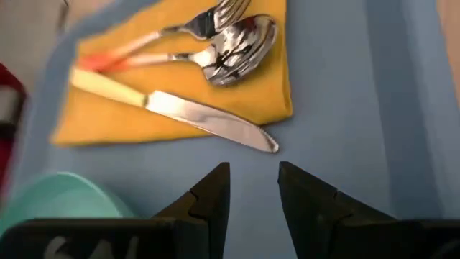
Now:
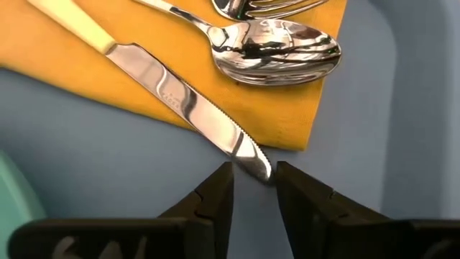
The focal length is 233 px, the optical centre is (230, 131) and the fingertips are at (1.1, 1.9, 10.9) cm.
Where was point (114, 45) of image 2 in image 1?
[146, 97]
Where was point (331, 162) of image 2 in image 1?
[323, 118]
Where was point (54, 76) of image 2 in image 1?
[124, 136]
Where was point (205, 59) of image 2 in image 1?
[201, 79]
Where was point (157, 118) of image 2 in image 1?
[188, 136]
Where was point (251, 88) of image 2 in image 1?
[236, 85]
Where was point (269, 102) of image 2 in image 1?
[249, 89]
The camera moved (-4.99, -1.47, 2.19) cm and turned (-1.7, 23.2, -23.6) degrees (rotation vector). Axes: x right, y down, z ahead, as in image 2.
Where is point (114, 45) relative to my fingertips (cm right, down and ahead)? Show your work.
In image 1: (146, 97)
Lens distortion: small
With the camera's turn undone = (146, 97) rotated by (1.7, -23.2, 23.6) degrees = (46, 18)
Disparity in x = 46 - 114 = -68 px
Pixels from centre = 46 - 230 = -184 px
Depth = (focal length * move right - pixels from centre * move ahead) / disparity = (233 * (-4.99) - (-184) * 2.19) / (-68) = (-1162.67 - (-402.96)) / (-68) = -759.71 / (-68) = 11.2 cm
Right of the camera = (x - centre x) * depth / focal length = (114 - 230) * 11.2 / 233 = -5.6 cm
Down from the camera = (y - centre y) * depth / focal length = (45 - 131) * 11.2 / 233 = -4.1 cm
From the fingertips = (right, down, depth) - fingertips = (-5.6, -4.1, 11.2) - (1.1, 1.9, 10.9) = (-6.7, -6.0, 0.3) cm
Between the fingers? no
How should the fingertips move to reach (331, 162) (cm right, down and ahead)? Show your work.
In image 1: (323, 118)
Lens distortion: small
With the camera's turn undone = (323, 118) rotated by (1.7, -23.2, 23.6) degrees = (226, 129)
Disparity in x = 226 - 331 = -105 px
Pixels from centre = 226 - 230 = -4 px
Depth = (focal length * move right - pixels from centre * move ahead) / disparity = (233 * (-4.99) - (-4) * 2.19) / (-105) = (-1162.67 - (-8.76)) / (-105) = -1153.91 / (-105) = 11.0 cm
Right of the camera = (x - centre x) * depth / focal length = (331 - 230) * 11.0 / 233 = 4.8 cm
Down from the camera = (y - centre y) * depth / focal length = (162 - 131) * 11.0 / 233 = 1.5 cm
From the fingertips = (right, down, depth) - fingertips = (4.8, 1.5, 11.0) - (1.1, 1.9, 10.9) = (3.7, -0.4, 0.1) cm
Between the fingers? maybe
